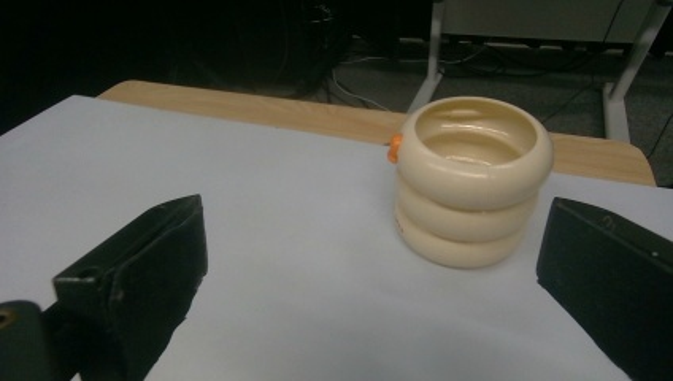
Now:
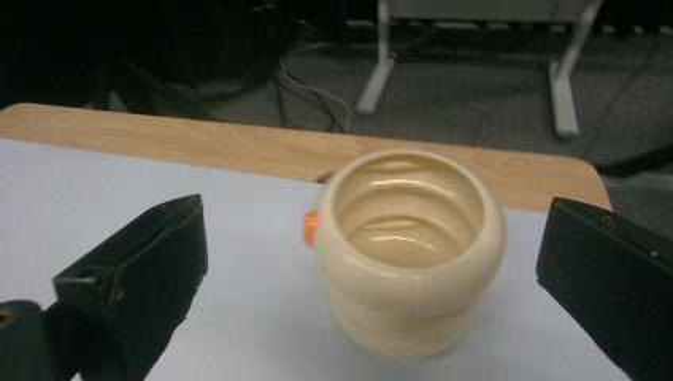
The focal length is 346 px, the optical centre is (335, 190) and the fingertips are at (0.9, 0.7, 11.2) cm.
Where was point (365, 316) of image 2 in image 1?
[433, 215]
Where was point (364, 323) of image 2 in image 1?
[429, 223]
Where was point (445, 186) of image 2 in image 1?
[501, 129]
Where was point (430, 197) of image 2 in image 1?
[486, 144]
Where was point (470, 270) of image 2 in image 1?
[523, 174]
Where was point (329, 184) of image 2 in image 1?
[409, 119]
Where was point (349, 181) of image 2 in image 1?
[423, 121]
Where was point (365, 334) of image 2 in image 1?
[428, 238]
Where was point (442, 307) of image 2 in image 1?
[498, 203]
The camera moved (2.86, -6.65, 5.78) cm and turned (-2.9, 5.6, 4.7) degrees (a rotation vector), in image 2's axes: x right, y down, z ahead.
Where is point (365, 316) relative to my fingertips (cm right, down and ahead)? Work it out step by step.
Same point in image 1: (433, 215)
Lens distortion: small
Corrected for the turn = (433, 215) rotated by (2.9, -5.6, -4.7) degrees = (398, 191)
Shift in y = 191 - 316 = -125 px
Pixels from centre = 191 - 190 = 1 px
Depth = (focal length * move down - pixels from centre * move ahead) / shift = (346 * (-6.65) - 1 * 5.78) / (-125) = (-2300.9 - 5.78) / (-125) = -2306.68 / (-125) = 18.5 cm
Right of the camera = (x - centre x) * depth / focal length = (365 - 335) * 18.5 / 346 = 1.6 cm
Down from the camera = (y - centre y) * depth / focal length = (316 - 190) * 18.5 / 346 = 6.7 cm
Offset = (right, down, depth) - fingertips = (1.6, 6.7, 18.5) - (0.9, 0.7, 11.2) = (0.7, 6.0, 7.3) cm
Is that point where the fingertips would close? no
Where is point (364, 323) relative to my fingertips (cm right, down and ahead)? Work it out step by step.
Same point in image 1: (429, 223)
Lens distortion: small
Corrected for the turn = (429, 223) rotated by (2.9, -5.6, -4.7) degrees = (395, 199)
Shift in y = 199 - 323 = -124 px
Pixels from centre = 199 - 190 = 9 px
Depth = (focal length * move down - pixels from centre * move ahead) / shift = (346 * (-6.65) - 9 * 5.78) / (-124) = (-2300.9 - 52.02) / (-124) = -2352.92 / (-124) = 19.0 cm
Right of the camera = (x - centre x) * depth / focal length = (364 - 335) * 19.0 / 346 = 1.6 cm
Down from the camera = (y - centre y) * depth / focal length = (323 - 190) * 19.0 / 346 = 7.3 cm
Offset = (right, down, depth) - fingertips = (1.6, 7.3, 19.0) - (0.9, 0.7, 11.2) = (0.7, 6.6, 7.8) cm
Is that point where the fingertips would close? no
